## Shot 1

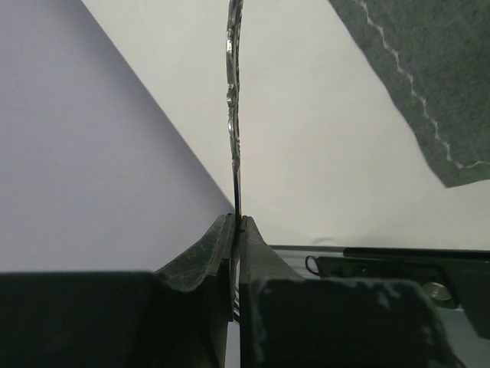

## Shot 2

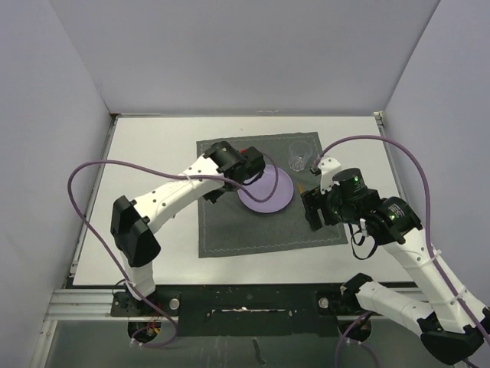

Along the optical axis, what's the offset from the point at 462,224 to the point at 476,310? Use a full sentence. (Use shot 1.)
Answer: Along the optical axis, the point at 476,310 is offset behind the point at 462,224 by 53 mm.
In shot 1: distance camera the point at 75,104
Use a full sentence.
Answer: Measured from the camera, the point at 75,104 is 517 mm away.
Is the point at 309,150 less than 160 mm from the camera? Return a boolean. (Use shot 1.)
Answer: False
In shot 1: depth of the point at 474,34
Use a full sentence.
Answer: From the lens, the point at 474,34 is about 205 mm away.
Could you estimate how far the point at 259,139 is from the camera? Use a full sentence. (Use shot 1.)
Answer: The distance from the camera to the point at 259,139 is 422 mm.
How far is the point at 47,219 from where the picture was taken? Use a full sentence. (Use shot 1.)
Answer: The point at 47,219 lies at roughly 473 mm from the camera.
